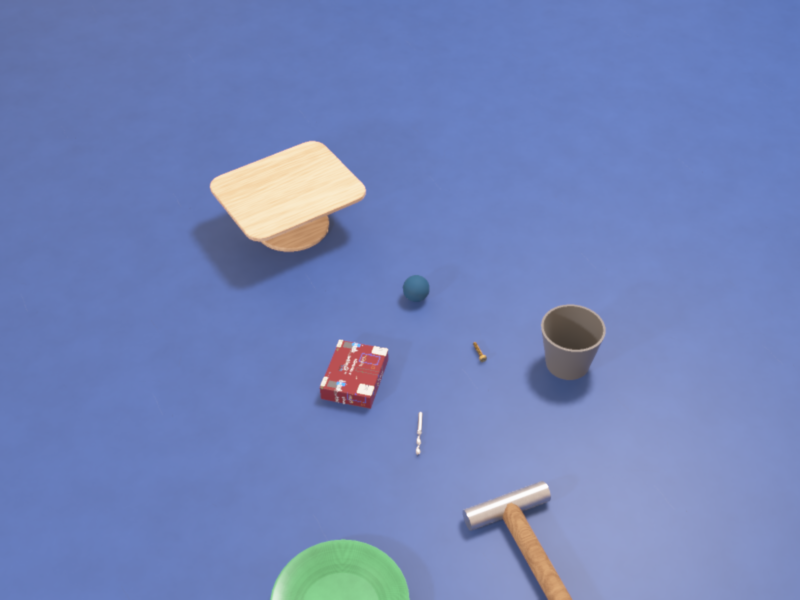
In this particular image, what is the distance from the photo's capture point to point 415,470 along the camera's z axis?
4.335ft

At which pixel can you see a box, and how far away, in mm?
(354, 374), 1403 mm

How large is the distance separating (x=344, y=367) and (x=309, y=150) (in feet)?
1.40

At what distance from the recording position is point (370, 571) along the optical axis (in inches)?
47.66

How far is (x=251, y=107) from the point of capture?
1.89m

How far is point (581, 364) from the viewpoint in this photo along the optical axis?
4.564 ft

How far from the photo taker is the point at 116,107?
1.90m

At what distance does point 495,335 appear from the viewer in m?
1.48

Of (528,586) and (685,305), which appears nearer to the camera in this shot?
(528,586)

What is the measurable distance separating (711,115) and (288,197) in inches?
32.02

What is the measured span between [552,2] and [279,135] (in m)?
0.71

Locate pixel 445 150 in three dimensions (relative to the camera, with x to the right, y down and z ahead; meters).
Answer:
(0.081, -0.265, 1.793)

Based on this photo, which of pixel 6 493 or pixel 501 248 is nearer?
pixel 6 493

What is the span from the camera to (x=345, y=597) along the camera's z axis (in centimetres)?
119.3

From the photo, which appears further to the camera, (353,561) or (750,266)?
(750,266)

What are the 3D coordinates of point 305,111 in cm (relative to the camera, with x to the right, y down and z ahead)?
(-17.6, -35.1, 188.1)

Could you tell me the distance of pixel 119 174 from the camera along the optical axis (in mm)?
1760

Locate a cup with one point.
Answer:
(571, 335)

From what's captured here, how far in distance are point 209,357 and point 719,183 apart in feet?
2.96
